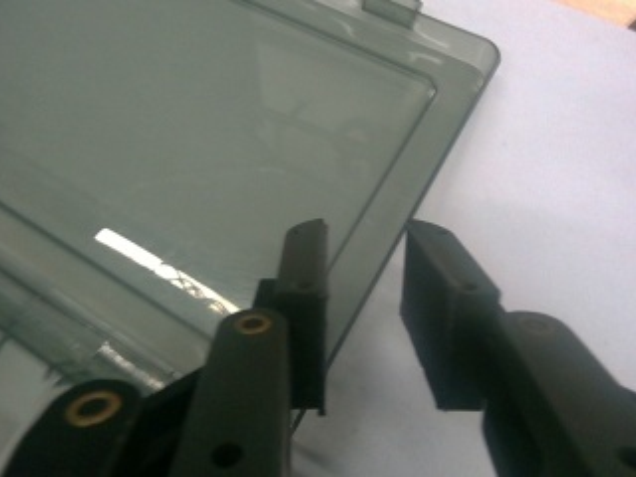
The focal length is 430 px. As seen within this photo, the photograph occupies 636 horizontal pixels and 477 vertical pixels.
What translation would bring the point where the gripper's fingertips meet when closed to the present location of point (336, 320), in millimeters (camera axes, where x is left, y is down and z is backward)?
(5, 18, -18)

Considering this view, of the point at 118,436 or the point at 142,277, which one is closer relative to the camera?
the point at 118,436

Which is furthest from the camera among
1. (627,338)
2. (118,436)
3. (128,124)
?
(128,124)

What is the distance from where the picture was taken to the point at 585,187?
0.14m

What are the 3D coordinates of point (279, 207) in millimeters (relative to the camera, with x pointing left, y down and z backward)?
(12, -9, -133)

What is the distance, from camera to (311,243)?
92mm

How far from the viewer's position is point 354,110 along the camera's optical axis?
14.5cm

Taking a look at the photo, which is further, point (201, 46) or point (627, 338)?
point (201, 46)

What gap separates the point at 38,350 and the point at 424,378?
117 millimetres

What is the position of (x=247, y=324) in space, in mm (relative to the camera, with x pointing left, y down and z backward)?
(12, 14, -72)

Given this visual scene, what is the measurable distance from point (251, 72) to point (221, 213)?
0.06 metres

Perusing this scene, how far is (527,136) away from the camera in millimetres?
141

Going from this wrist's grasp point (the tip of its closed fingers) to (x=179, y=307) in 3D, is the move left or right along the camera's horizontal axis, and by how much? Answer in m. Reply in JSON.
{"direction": "left", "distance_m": 0.051}

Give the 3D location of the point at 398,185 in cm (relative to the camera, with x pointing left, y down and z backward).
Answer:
(-2.4, -1.6, -13.0)

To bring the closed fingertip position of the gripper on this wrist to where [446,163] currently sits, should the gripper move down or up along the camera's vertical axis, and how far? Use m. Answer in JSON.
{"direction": "up", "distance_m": 0.031}

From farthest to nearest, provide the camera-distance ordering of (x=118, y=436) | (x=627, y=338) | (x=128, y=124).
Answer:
(x=128, y=124) > (x=627, y=338) > (x=118, y=436)

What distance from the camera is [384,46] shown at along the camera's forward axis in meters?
0.15

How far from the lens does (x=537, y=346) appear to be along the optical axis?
0.208ft

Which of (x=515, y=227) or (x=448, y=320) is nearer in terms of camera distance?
(x=448, y=320)

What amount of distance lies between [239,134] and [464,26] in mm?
88

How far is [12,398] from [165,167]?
0.287 ft

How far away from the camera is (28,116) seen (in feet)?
0.52

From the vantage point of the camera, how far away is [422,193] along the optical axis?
13.6 cm

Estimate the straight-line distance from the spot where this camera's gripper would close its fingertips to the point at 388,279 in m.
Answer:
0.01

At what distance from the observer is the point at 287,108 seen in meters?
0.14

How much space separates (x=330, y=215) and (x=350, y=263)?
16 mm

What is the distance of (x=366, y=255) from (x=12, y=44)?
0.530 ft
